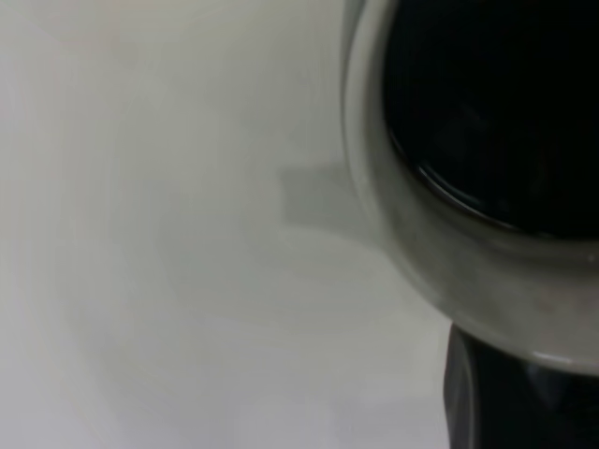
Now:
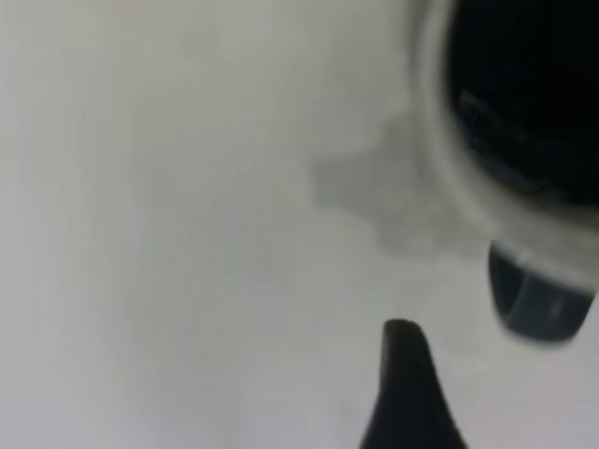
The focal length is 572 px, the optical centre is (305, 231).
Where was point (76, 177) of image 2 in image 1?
[10, 203]
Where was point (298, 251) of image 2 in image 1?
[262, 262]
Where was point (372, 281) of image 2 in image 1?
[347, 288]
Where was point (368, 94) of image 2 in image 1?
[316, 80]
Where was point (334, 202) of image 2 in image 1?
[295, 205]
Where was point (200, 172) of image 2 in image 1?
[144, 186]
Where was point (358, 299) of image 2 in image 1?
[335, 309]
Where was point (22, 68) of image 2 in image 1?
out of view
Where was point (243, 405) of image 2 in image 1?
[227, 432]
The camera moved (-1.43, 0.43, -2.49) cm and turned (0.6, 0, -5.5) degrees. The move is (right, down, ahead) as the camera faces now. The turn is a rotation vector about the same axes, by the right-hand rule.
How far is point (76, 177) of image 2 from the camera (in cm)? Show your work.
Match in image 1: (10, 203)
Lens distortion: small
Corrected for the turn = (10, 203) rotated by (-0.6, 0, 5.5) degrees = (14, 181)
Parallax in x = 14 - 76 = -62 px
Pixels from centre = 14 - 305 = -291 px
Depth = (focal length · move right - pixels from centre · move ahead) / parallax = (572 · (-1.43) - (-291) · (-2.49)) / (-62) = (-817.96 - 724.59) / (-62) = -1542.55 / (-62) = 24.9 cm
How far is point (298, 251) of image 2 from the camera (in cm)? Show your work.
Match in image 1: (262, 262)
Lens distortion: small
Corrected for the turn = (262, 262) rotated by (-0.6, 0, 5.5) degrees = (259, 264)
Parallax in x = 259 - 298 = -39 px
Pixels from centre = 259 - 305 = -46 px
Depth = (focal length · move right - pixels from centre · move ahead) / parallax = (572 · (-1.43) - (-46) · (-2.49)) / (-39) = (-817.96 - 114.54) / (-39) = -932.5 / (-39) = 23.9 cm
